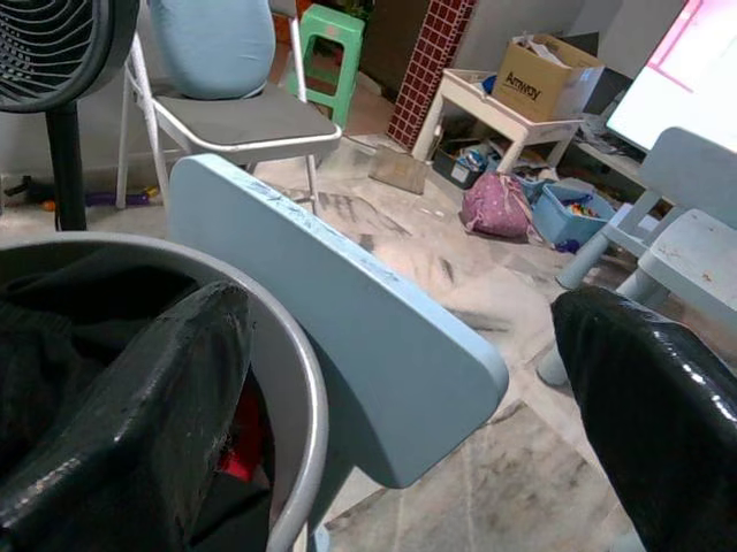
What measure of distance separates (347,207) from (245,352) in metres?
1.524

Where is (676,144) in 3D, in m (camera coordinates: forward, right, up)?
(1.311, 0.874, 0.365)

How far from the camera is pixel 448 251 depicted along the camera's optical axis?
1.589 m

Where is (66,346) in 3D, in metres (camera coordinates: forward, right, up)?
(0.305, -0.200, -0.049)

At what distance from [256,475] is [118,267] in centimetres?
21.1

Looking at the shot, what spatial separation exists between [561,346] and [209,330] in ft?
0.240

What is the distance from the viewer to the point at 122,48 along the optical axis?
21.22 inches

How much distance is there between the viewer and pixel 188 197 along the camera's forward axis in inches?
18.33

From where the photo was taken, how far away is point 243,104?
42.92 inches

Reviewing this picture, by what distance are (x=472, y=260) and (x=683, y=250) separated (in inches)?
24.97

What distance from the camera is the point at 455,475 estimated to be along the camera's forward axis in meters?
0.980

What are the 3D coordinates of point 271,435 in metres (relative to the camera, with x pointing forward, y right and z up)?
(0.411, -0.086, -0.144)

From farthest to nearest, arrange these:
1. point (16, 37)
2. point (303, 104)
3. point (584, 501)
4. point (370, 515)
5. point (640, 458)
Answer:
point (303, 104)
point (584, 501)
point (370, 515)
point (16, 37)
point (640, 458)

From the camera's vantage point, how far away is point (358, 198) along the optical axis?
167.1cm

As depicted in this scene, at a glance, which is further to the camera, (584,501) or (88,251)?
(584,501)

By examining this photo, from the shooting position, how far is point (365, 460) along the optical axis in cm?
44.1

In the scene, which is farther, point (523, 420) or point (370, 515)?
point (523, 420)

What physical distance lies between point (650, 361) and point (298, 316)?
37.7 centimetres

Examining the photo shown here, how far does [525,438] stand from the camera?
1103 mm

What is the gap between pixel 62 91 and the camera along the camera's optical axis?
20.39 inches

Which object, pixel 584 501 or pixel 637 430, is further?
pixel 584 501

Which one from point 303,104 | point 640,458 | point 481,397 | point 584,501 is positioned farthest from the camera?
point 303,104

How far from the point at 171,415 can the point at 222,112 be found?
108.0 cm
